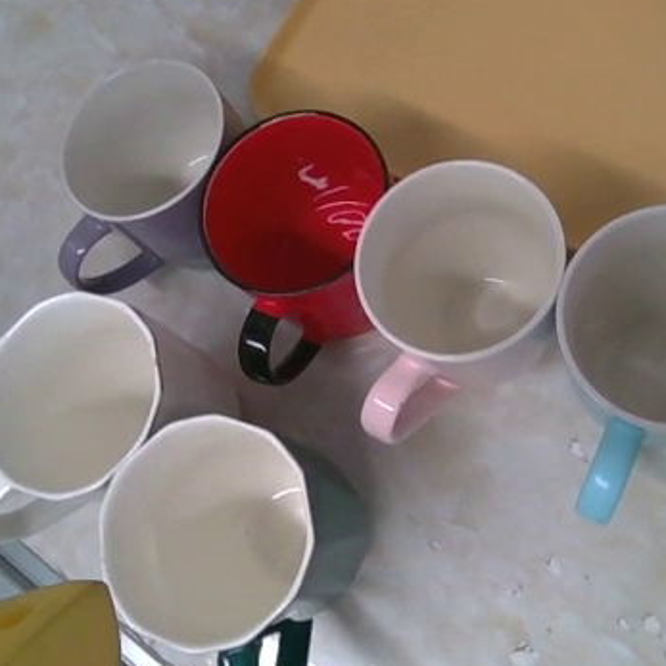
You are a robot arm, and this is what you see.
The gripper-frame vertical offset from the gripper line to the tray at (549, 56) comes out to 3 centimeters up.
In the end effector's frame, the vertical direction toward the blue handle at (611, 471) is down.
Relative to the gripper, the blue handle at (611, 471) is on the right.
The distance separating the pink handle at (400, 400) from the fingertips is 20 centimeters.
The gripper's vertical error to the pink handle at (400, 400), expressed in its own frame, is 8 centimeters down.
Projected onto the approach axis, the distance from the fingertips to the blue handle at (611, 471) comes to 14 centimeters.
